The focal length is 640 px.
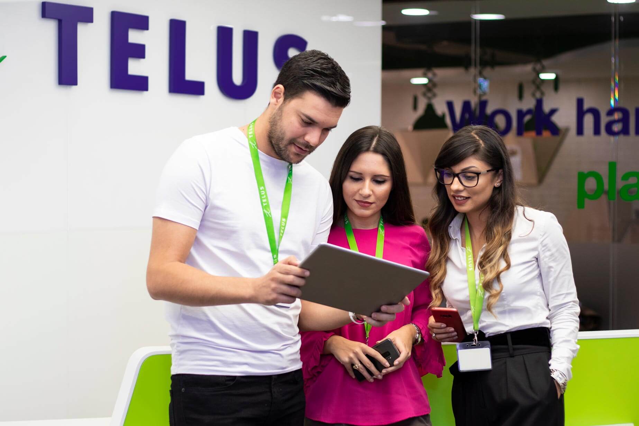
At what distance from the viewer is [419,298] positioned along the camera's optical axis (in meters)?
2.44

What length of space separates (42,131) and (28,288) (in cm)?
91

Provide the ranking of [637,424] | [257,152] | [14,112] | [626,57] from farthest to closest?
[626,57]
[14,112]
[637,424]
[257,152]

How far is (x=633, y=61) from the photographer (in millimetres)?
6516

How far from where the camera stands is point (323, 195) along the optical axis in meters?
2.16

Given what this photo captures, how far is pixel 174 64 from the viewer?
401 cm

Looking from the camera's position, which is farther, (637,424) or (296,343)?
(637,424)

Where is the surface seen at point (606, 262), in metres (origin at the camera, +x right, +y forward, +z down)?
(2.94, 6.53, 0.50)

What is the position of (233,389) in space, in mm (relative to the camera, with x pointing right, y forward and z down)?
(-247, 1837, 508)

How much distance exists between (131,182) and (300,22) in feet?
5.42

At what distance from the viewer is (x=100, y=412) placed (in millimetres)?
3953

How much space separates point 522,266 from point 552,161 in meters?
4.61

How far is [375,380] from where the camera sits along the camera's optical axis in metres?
2.27

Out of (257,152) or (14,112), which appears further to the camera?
(14,112)

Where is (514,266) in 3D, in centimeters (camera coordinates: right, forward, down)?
(71, 232, 19)

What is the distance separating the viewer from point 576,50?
21.7ft

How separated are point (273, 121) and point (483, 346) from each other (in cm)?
110

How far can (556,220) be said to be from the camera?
93.0 inches

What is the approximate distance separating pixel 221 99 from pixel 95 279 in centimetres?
140

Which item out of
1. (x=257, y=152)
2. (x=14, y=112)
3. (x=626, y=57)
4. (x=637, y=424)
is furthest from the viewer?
(x=626, y=57)

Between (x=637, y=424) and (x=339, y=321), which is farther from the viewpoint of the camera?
(x=637, y=424)

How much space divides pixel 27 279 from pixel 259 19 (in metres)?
2.24

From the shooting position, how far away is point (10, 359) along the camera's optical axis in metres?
3.73
